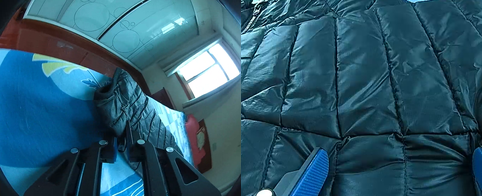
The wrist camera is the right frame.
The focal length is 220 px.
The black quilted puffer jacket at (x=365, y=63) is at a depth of 15 centimeters.
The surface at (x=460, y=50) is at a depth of 14 centimeters.
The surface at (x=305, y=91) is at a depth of 14 centimeters.
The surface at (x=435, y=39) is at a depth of 16 centimeters.
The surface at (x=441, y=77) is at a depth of 13 centimeters.
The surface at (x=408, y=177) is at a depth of 10 centimeters.
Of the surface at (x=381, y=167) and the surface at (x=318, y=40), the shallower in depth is the surface at (x=381, y=167).
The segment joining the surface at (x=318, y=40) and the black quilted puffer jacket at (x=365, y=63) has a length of 5 centimeters.
